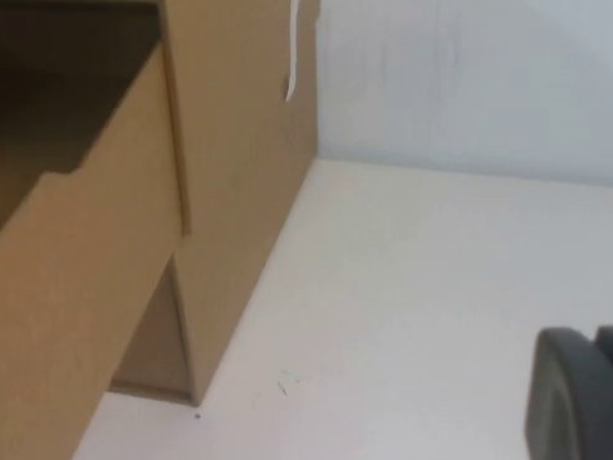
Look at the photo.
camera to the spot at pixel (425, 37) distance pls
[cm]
~67.8 cm
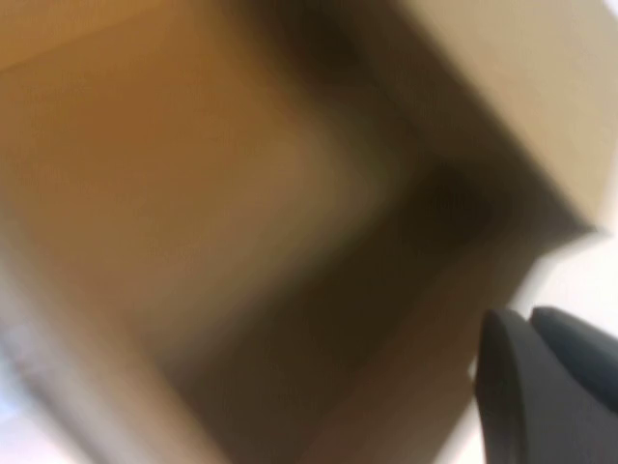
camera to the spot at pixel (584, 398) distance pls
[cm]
~4.7 cm
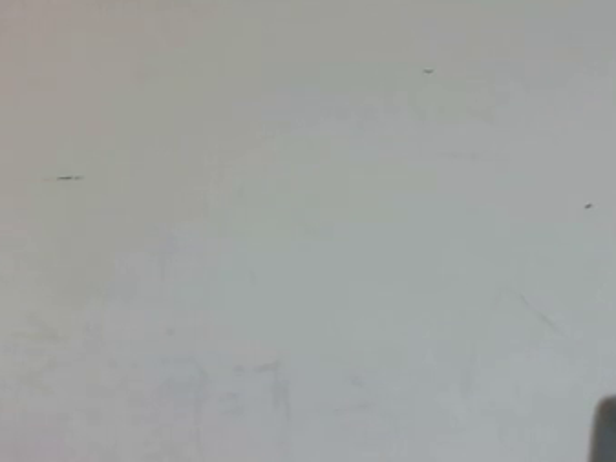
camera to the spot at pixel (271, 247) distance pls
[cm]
~33.5 cm
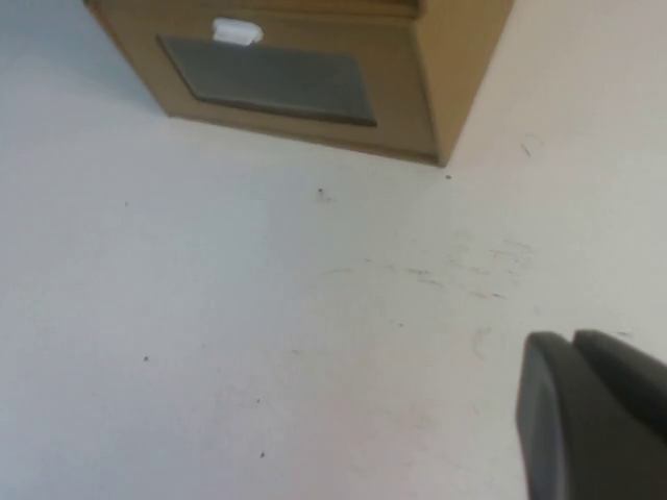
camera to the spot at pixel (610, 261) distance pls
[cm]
~41.7 cm
